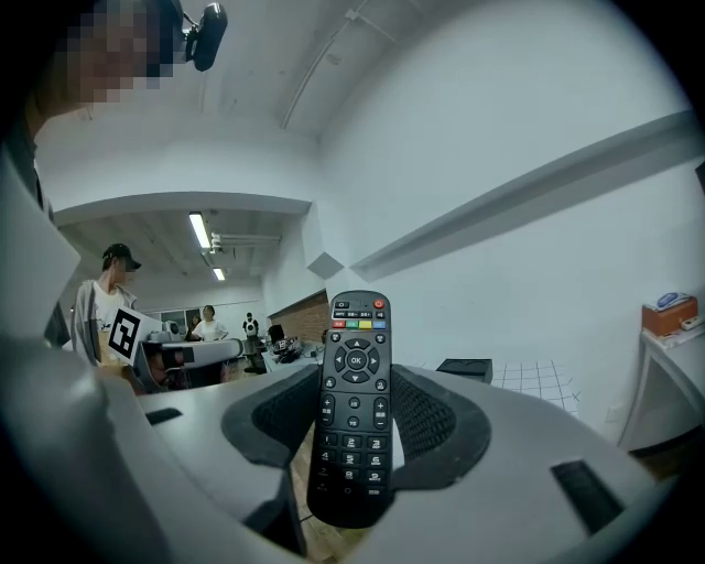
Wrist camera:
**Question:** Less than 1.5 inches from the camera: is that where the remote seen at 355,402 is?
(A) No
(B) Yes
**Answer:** A

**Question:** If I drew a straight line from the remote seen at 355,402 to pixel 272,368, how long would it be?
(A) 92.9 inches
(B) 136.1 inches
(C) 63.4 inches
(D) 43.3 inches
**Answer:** C

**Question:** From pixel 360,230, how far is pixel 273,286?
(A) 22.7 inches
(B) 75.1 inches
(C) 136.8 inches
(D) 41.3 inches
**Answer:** C

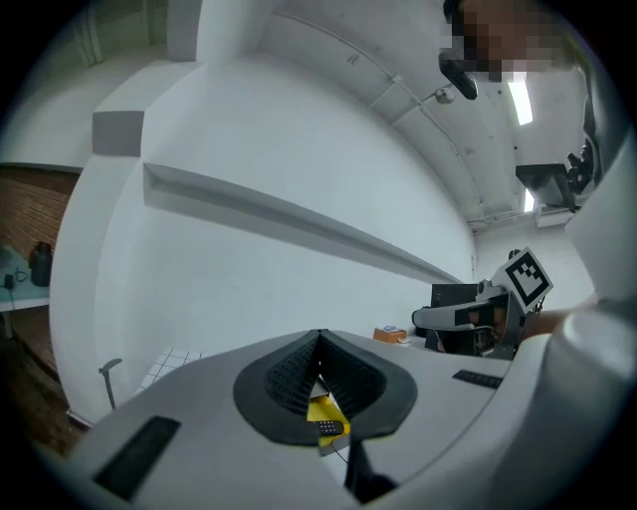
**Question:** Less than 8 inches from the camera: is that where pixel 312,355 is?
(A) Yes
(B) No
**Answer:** A

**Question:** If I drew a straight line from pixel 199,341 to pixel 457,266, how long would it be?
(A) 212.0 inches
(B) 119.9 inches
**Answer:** B

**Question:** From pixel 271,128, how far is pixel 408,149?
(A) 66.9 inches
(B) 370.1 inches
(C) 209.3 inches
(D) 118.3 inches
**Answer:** A

